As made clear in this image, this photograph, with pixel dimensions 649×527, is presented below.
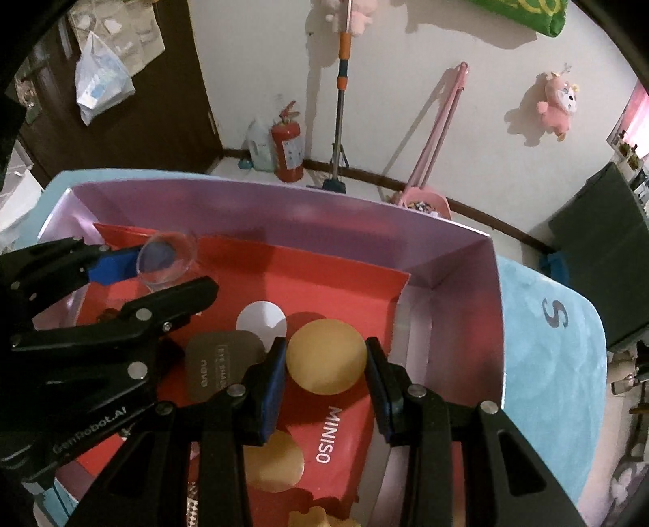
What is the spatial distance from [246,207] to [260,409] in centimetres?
9.4

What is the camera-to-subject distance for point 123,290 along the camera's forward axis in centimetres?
15.0

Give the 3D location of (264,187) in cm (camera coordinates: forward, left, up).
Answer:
(10.6, 2.8, 4.3)

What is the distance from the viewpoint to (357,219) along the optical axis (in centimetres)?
11.2

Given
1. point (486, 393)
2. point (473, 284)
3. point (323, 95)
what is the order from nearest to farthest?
point (486, 393), point (473, 284), point (323, 95)

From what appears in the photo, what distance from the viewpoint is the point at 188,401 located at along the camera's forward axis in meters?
0.12

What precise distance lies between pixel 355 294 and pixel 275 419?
0.09 m

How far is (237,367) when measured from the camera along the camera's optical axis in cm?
11.8

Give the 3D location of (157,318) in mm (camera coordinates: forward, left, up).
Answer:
(83, 68, -15)

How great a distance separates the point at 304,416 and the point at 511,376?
0.15m

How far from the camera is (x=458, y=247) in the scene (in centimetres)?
11.0

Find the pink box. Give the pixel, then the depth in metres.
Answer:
(284, 211), 0.117 metres

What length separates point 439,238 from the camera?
4.30 inches

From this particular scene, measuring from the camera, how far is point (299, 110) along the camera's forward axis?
2.906ft

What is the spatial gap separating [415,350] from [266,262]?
10.5 centimetres

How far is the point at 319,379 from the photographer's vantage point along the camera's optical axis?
0.10 meters

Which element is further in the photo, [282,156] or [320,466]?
[282,156]

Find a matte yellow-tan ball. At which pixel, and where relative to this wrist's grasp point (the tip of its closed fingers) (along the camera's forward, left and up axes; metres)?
(327, 355), offset (-0.020, 0.000, 0.003)

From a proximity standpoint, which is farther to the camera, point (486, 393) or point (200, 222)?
point (200, 222)
